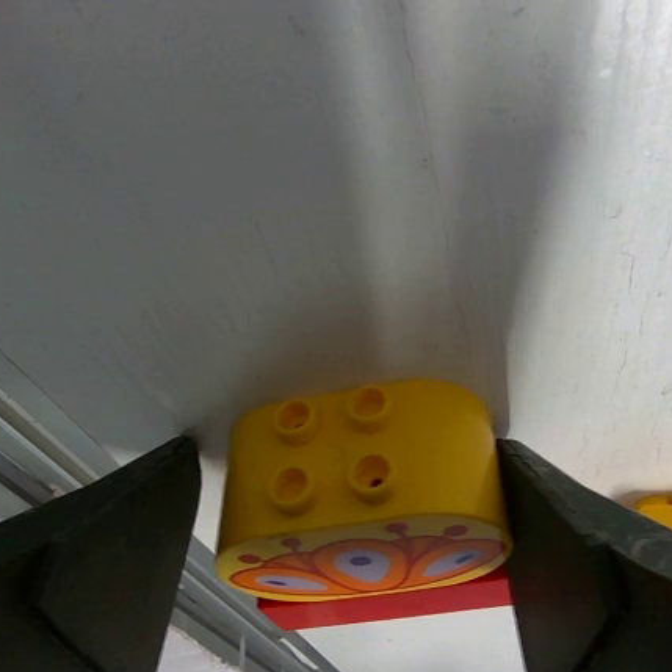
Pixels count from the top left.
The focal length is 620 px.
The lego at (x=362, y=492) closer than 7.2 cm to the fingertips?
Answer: yes
